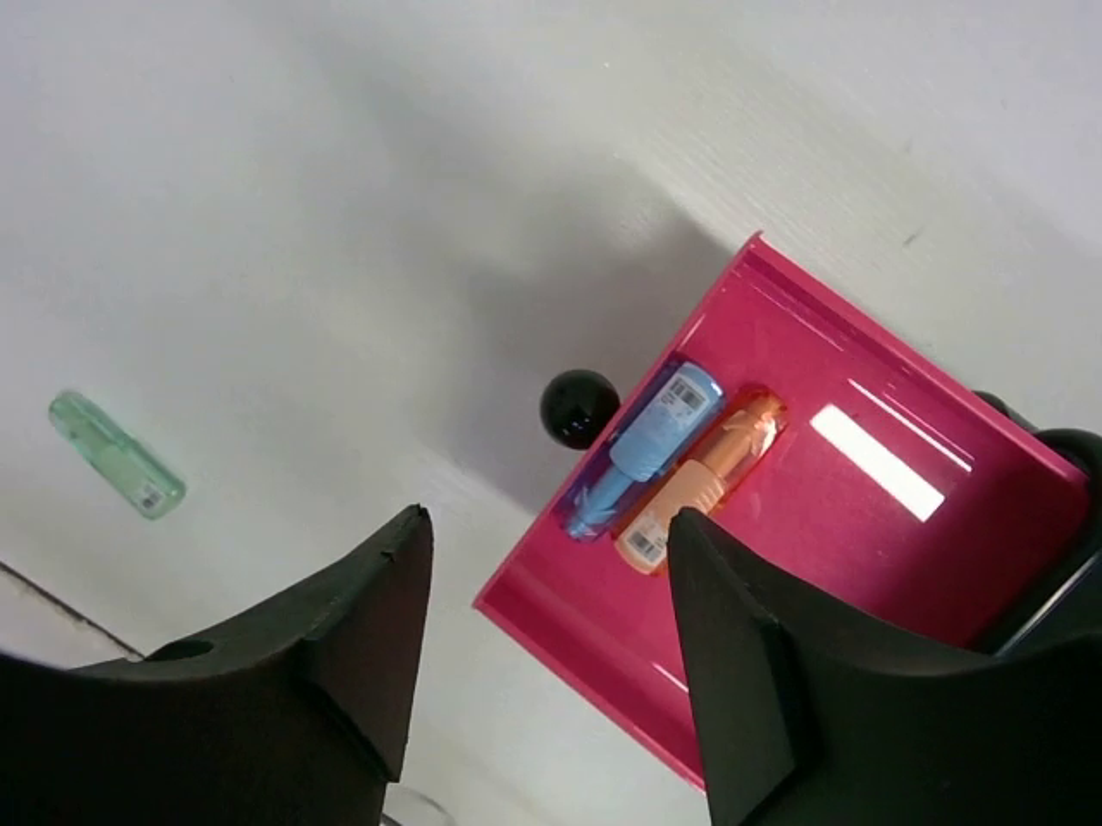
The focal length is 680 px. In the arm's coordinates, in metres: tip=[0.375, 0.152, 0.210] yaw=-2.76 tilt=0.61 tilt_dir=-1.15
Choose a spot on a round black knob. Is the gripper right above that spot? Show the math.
Round black knob: at (579, 403)
Spot straight below the gripper: (561, 410)
Offset right in the image ≈ 0.007 m
Offset up in the image ≈ 0.003 m
Image right, in the arm's axes = (cos(yaw), sin(yaw)) = (cos(-2.76), sin(-2.76)) = (-0.928, -0.372)
Image up, in the arm's axes = (-sin(yaw), cos(yaw)) = (0.372, -0.928)
Move = offset right * image right + offset up * image up = 0.007 * (-0.928, -0.372) + 0.003 * (0.372, -0.928) = (-0.005, -0.005) m
Target = tip + move = (0.375, 0.152) + (-0.005, -0.005) = (0.370, 0.147) m
Length of the move = sqrt((-0.005)^2 + (-0.005)^2) = 0.007 m
Lined up (within 0.02 m)? 0.007 < 0.02, so yes
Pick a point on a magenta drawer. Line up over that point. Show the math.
Magenta drawer: at (908, 499)
Spot straight below the gripper: (561, 410)
Offset right in the image ≈ 0.129 m
Offset up in the image ≈ -0.032 m
Image right, in the arm's axes = (cos(yaw), sin(yaw)) = (cos(-2.76), sin(-2.76)) = (-0.928, -0.372)
Image up, in the arm's axes = (-sin(yaw), cos(yaw)) = (0.372, -0.928)
Move = offset right * image right + offset up * image up = 0.129 * (-0.928, -0.372) + (-0.032) * (0.372, -0.928) = (-0.132, -0.018) m
Target = tip + move = (0.375, 0.152) + (-0.132, -0.018) = (0.243, 0.134) m
Length of the move = sqrt((-0.132)^2 + (-0.018)^2) = 0.133 m
Lined up before the move (within 0.02 m)? 0.133 >= 0.02, so no
